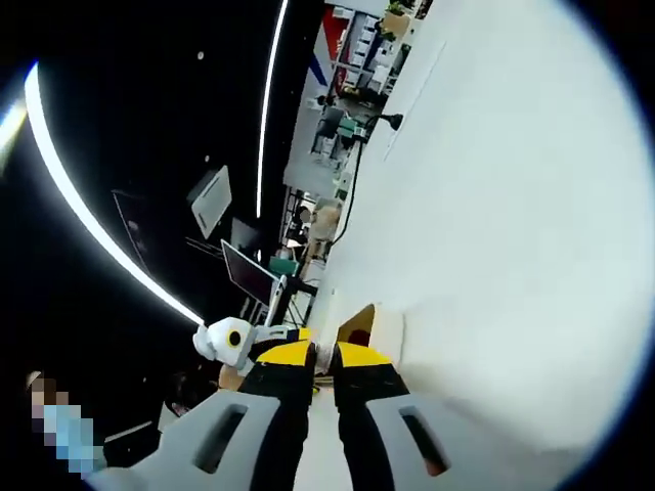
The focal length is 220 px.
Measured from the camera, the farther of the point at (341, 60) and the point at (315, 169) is the point at (315, 169).
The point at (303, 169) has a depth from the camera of 5.36 m.
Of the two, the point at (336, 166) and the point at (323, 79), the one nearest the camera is the point at (323, 79).
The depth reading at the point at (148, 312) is 2.35 m.
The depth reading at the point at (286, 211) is 5.58 m.
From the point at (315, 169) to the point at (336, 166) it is 0.55 m.
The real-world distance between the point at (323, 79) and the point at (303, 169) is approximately 2.40 m.
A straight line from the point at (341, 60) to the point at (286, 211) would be 3.97 m long.
